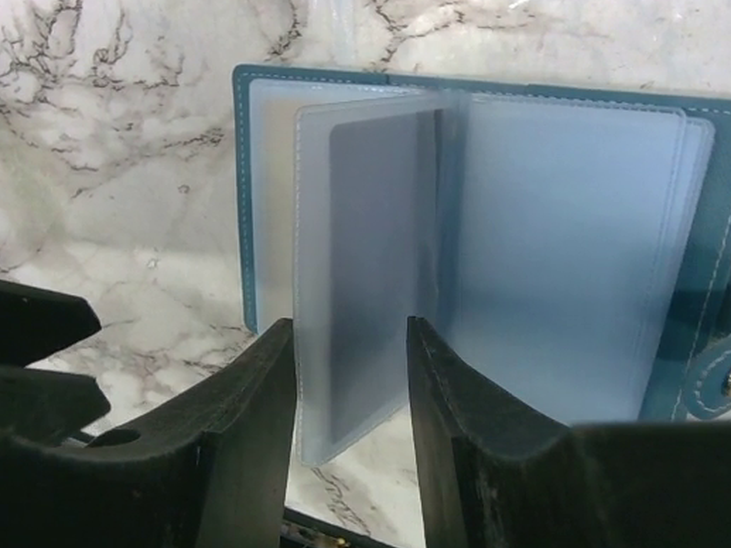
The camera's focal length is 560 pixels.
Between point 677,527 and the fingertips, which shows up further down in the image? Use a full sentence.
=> Point 677,527 is further down in the image.
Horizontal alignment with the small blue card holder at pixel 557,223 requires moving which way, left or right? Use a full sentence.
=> Relative to the gripper, the small blue card holder at pixel 557,223 is on the right.
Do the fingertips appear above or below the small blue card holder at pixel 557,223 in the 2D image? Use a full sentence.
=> The fingertips appear below the small blue card holder at pixel 557,223 in the 2D image.
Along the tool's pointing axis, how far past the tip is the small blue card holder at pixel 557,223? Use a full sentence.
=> The approach-axis offset between the TCP and the small blue card holder at pixel 557,223 is 2.4 cm.
